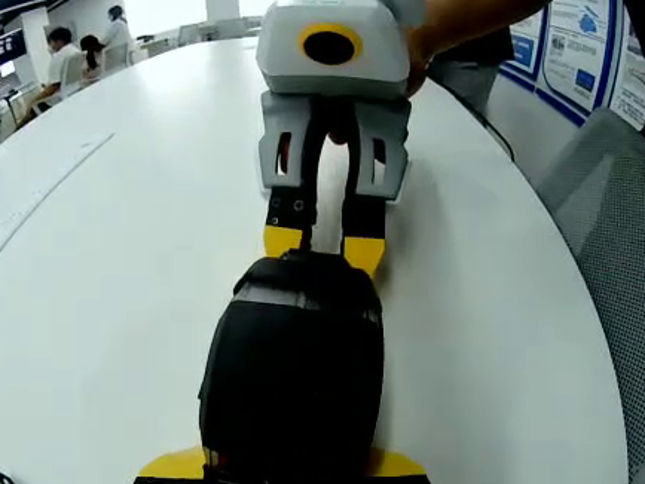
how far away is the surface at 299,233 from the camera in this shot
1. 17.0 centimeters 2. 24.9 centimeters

1. 17.0 centimeters

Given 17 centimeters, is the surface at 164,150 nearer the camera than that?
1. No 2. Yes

1. No

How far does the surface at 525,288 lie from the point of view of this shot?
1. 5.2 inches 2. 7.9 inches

2. 7.9 inches

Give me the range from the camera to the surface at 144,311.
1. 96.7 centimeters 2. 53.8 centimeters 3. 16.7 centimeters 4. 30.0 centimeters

3. 16.7 centimeters

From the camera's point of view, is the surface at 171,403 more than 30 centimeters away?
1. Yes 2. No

2. No

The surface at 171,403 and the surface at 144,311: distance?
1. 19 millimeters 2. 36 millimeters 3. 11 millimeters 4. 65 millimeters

4. 65 millimeters

